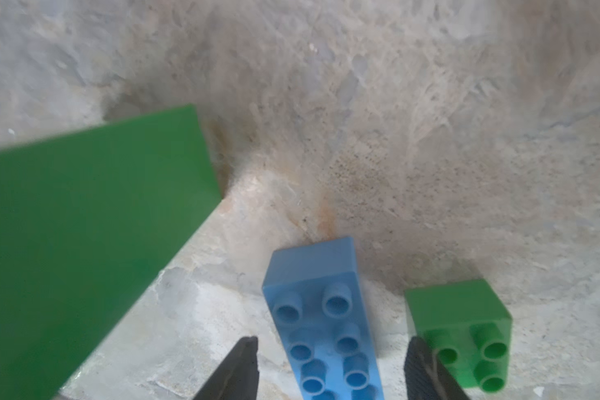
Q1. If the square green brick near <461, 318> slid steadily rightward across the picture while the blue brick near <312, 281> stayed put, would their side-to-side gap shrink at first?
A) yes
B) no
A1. B) no

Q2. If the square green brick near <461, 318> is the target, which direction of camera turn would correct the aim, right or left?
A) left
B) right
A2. B) right

